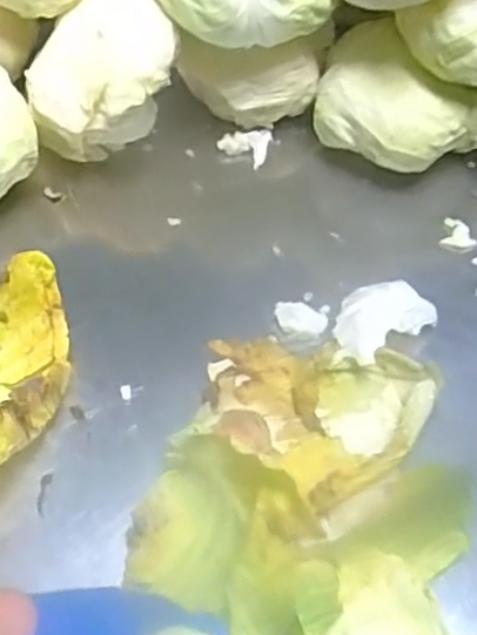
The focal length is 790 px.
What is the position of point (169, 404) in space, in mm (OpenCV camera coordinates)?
(-48, 60, 548)

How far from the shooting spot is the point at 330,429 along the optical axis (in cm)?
54.2

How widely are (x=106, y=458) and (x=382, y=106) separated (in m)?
0.347

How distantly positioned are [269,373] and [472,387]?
5.56 inches

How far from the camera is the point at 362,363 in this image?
0.543 metres

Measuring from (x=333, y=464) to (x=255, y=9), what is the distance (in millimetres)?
330

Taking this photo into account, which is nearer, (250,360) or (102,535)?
(102,535)

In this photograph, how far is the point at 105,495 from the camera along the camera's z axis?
1.667ft

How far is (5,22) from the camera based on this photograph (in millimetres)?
664

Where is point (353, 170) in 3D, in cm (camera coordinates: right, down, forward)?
(10.0, -12.9, 69.3)

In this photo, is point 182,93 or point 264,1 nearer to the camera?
point 264,1

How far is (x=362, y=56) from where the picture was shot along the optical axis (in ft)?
2.163

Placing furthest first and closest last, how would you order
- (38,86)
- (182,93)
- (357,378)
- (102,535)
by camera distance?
(182,93) → (38,86) → (357,378) → (102,535)

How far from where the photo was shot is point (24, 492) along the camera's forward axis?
1.694 feet

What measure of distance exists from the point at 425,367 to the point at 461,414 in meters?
0.045

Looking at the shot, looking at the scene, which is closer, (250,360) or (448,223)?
(250,360)

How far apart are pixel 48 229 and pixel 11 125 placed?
0.101 metres

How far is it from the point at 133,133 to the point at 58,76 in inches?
3.01

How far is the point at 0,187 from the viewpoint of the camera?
60.8cm

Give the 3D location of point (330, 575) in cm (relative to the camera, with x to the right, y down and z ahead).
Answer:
(4.4, 12.4, 39.3)

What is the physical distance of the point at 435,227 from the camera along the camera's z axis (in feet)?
2.103

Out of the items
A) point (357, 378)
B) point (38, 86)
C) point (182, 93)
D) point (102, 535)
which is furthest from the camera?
point (182, 93)

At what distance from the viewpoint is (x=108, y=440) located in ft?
1.757
